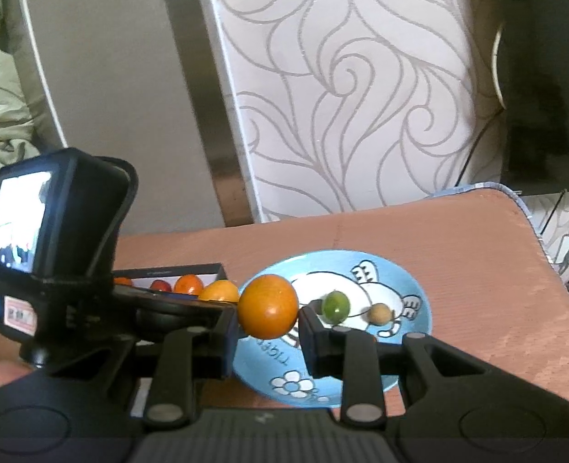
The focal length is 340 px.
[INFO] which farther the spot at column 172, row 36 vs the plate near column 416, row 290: The spot at column 172, row 36
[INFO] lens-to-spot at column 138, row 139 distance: 53.9 cm
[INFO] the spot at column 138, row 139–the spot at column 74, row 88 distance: 16.4 cm
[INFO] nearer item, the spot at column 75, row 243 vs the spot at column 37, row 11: The spot at column 75, row 243
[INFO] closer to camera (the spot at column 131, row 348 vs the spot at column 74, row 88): The spot at column 131, row 348
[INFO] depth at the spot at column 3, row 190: 12.4 cm
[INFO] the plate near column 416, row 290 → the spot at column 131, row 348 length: 30.3 cm
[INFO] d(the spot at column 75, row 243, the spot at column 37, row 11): 61.9 cm
